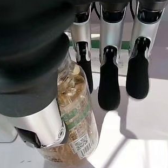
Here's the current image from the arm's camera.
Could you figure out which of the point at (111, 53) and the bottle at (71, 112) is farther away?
The point at (111, 53).
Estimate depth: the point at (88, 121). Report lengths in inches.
About 4.4 in.
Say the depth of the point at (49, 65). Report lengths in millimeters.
About 58 mm.
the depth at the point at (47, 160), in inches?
About 5.5 in.
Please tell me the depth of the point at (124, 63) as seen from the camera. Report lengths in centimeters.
About 18.1 cm.
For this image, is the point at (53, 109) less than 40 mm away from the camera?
No.
